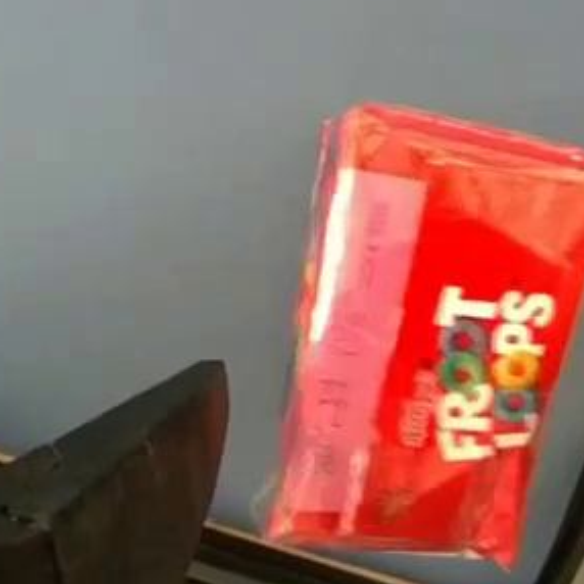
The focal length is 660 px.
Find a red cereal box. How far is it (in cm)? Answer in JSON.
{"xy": [460, 205], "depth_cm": 9.7}
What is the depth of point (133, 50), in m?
0.200
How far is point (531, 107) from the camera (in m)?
0.212
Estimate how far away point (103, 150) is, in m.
0.206
